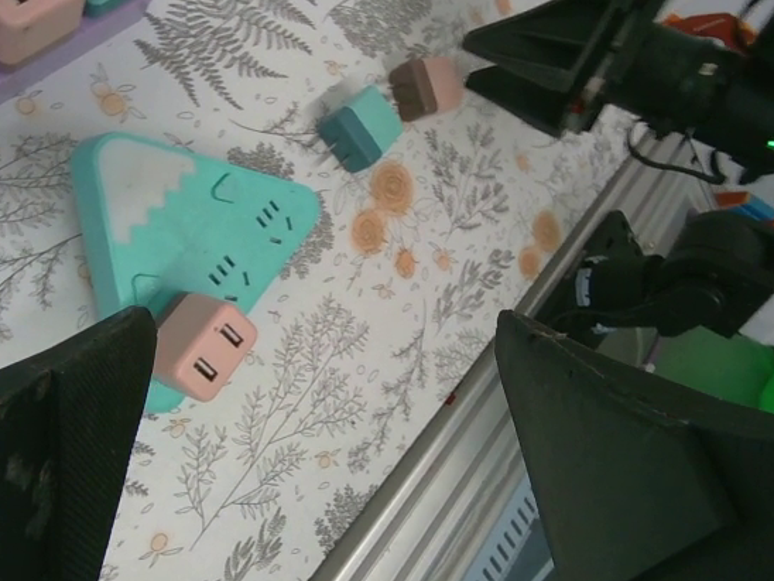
**Question:** Would getting the pink block near 205,337 to the teal plug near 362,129 involve moving it closer to the camera or farther from the camera?
1. closer 2. farther
**Answer:** 2

**Question:** Tell me whether the pink block near 205,337 is left or right of the teal plug in the image.
1. right 2. left
**Answer:** 2

**Question:** If the pink block near 205,337 were slid to the teal plug, which way would it move in the image, down or up?
1. up 2. down
**Answer:** 1

